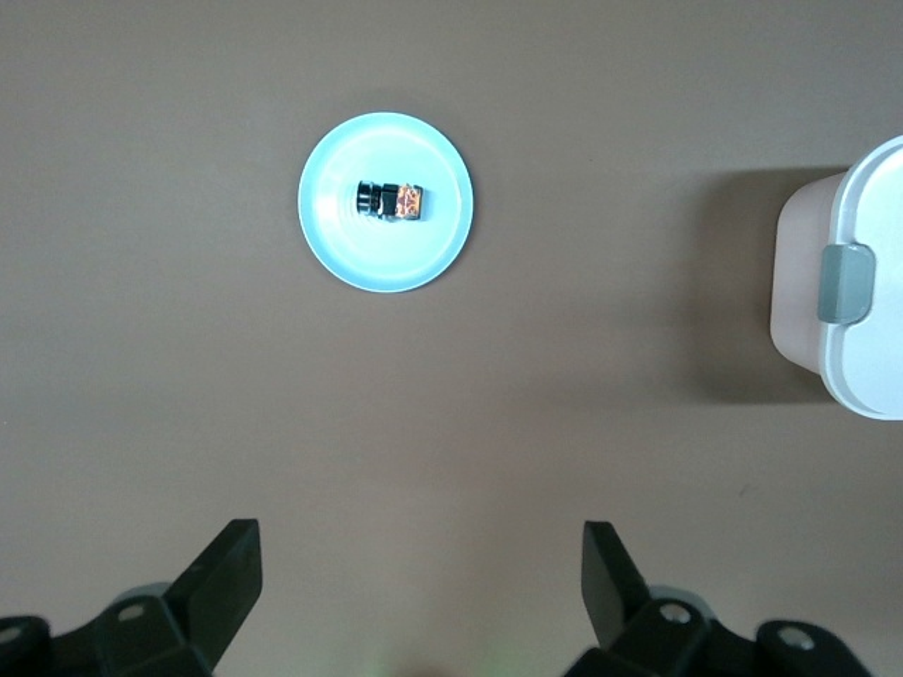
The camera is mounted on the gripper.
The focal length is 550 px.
Can the hand, opened 300 millimetres, get around the blue plate at <377, 254>?
=> yes
